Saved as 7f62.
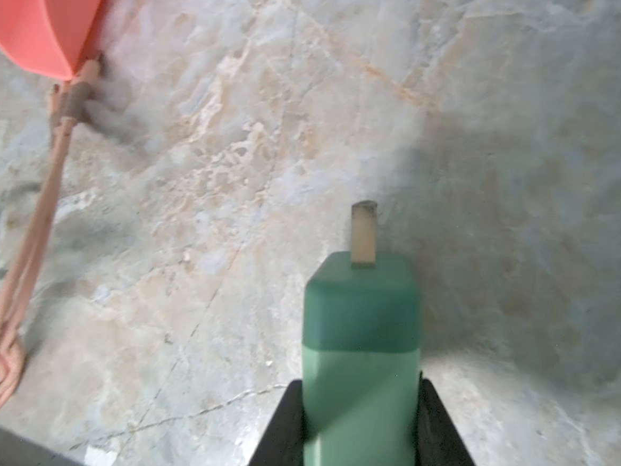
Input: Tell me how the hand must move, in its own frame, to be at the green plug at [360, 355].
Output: 0.1 cm right, 2.7 cm up and 1.0 cm back in the hand's frame.
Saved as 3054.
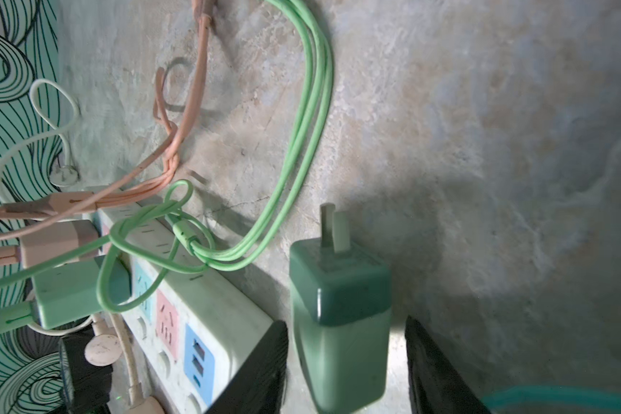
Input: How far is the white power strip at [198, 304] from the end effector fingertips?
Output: The gap is 9.9 cm.
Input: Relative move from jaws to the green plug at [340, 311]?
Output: 0.0 cm left, 2.3 cm up and 0.9 cm back to get there.
